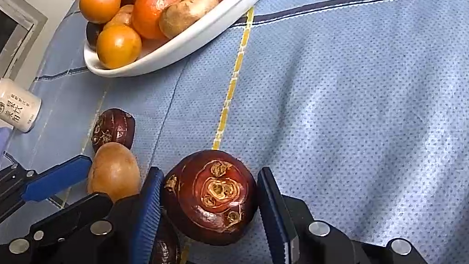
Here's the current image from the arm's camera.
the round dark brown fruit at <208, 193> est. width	4 cm
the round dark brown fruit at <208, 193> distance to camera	11 cm
